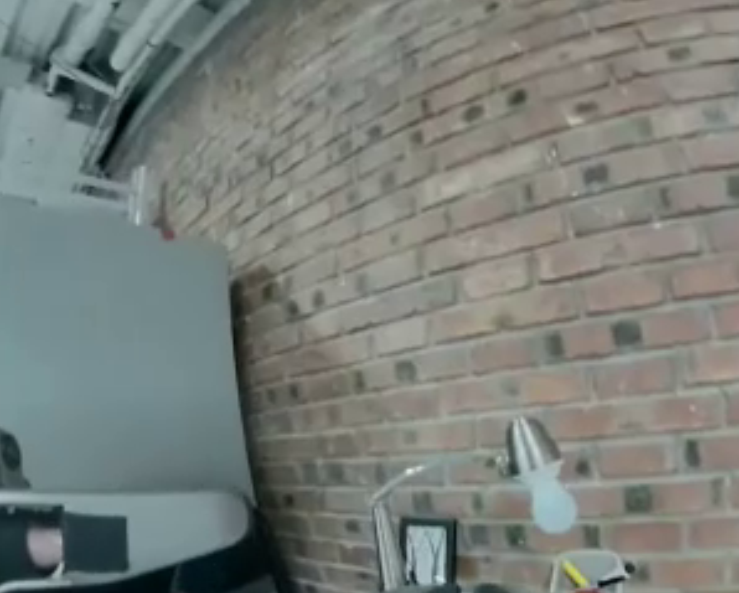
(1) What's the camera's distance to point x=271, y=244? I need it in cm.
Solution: 90.5 centimeters.
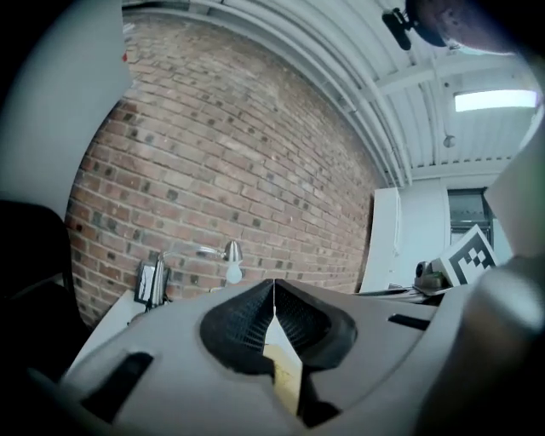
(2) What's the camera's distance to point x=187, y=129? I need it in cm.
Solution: 40.2 centimeters.
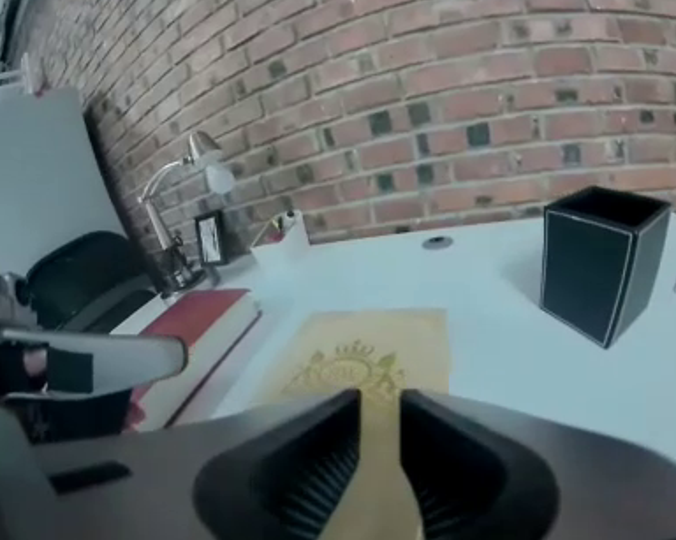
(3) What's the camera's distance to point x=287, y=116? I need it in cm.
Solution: 51.5 centimeters.
